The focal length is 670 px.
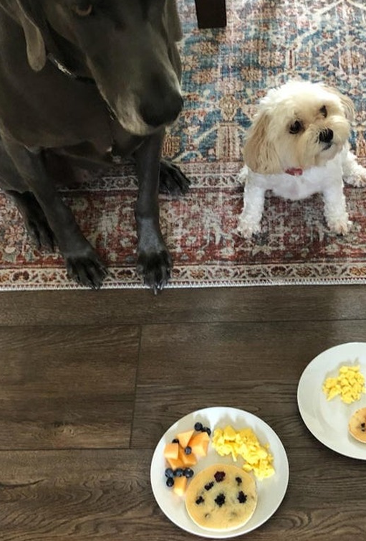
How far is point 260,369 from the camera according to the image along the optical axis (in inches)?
57.5

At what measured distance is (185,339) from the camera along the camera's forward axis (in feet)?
4.99

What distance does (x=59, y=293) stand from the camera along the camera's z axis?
1620 millimetres

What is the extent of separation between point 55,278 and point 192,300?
34cm

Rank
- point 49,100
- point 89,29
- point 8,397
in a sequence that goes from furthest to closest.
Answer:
point 8,397
point 49,100
point 89,29

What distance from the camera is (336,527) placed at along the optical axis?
1.28 m

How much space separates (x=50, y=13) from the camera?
1.10m

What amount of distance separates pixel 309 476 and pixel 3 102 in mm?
945

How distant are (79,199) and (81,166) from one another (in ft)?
0.52

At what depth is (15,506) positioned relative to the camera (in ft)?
4.54

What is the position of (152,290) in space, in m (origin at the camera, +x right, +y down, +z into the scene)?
(-0.07, 0.05, 1.59)

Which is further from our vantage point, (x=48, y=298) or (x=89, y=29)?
(x=48, y=298)

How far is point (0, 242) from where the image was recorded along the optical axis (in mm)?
1701

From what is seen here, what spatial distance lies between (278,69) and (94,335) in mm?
933

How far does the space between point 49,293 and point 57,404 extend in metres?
0.28

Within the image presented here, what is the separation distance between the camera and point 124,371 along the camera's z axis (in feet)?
4.92

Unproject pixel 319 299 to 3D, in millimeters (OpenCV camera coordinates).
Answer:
(312, 66, 1520)

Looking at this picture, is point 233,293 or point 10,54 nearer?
point 10,54

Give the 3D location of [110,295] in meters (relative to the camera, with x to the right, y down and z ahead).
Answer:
(-0.17, 0.06, 1.60)

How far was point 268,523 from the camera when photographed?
51.0 inches

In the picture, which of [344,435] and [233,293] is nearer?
[344,435]

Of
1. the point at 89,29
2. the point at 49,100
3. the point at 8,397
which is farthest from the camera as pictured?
the point at 8,397

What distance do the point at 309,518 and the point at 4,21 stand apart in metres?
1.10
